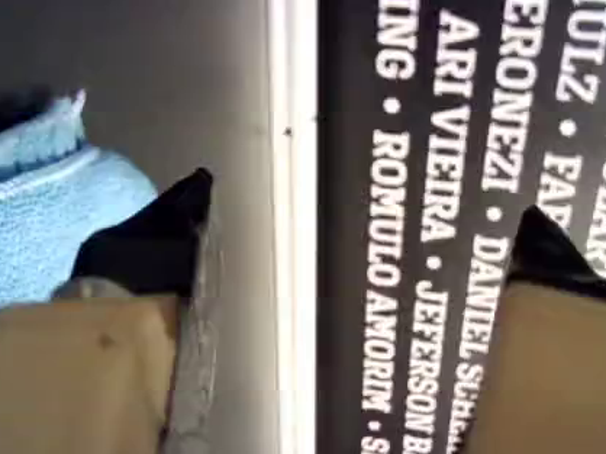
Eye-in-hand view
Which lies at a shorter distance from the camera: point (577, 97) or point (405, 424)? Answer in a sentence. Point (577, 97) is closest.
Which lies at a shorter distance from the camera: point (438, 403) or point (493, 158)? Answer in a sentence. Point (493, 158) is closest.
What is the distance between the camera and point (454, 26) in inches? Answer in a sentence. Its depth is about 20.7 in.
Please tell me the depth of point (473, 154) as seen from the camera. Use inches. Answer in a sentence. It's about 22.7 in away.
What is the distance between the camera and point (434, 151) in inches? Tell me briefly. Maybe 22.9 in.
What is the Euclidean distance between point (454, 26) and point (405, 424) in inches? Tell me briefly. Best guess: 15.8 in.
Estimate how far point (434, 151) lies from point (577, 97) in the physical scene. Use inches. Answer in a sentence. My estimate is 4.3 in.
